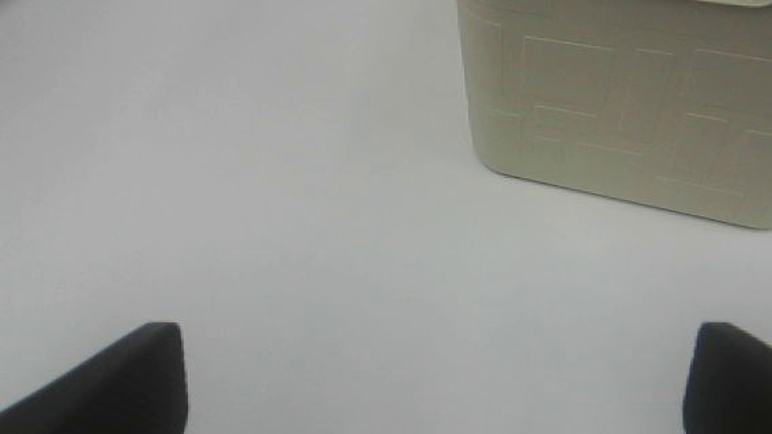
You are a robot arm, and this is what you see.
Input: The beige basket at (x=640, y=82), left of the hand or right of it?
Output: Right
Input: Teleop check — nudging the hand 50 cm forward, would it still be short of the beige basket at (x=640, y=82)? Return a boolean.
Output: False
